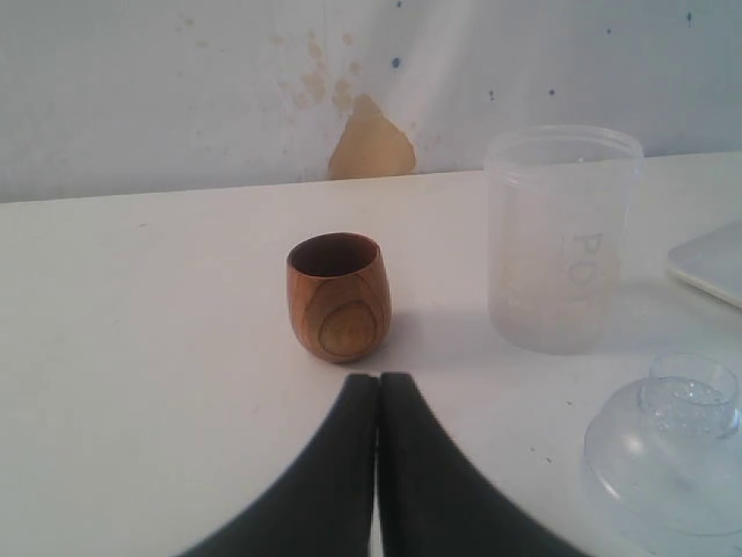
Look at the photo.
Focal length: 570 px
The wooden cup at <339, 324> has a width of 68 millimetres.
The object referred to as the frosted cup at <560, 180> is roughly 161 millimetres long.
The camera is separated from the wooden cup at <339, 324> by 381 millimetres.
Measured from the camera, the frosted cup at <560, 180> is 348 millimetres away.
